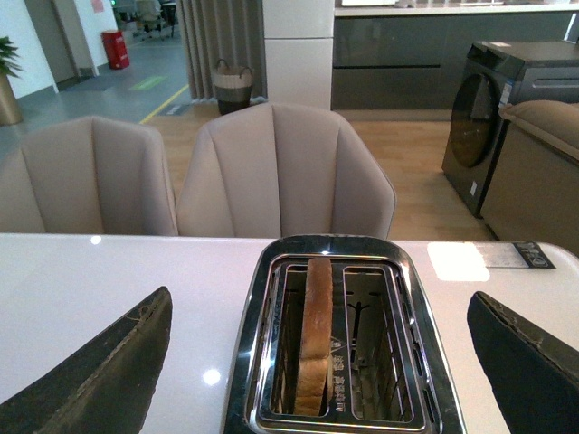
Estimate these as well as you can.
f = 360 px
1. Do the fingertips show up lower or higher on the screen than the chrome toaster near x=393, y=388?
higher
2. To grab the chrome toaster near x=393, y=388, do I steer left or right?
right
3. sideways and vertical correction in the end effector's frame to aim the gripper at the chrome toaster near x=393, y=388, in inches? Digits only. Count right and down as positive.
2.9, 7.3
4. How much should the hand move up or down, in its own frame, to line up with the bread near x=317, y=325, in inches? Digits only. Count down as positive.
4.2
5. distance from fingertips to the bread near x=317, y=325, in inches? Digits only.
5.6
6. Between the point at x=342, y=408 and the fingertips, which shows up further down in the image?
the point at x=342, y=408
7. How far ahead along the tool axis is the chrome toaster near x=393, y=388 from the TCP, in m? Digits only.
0.103
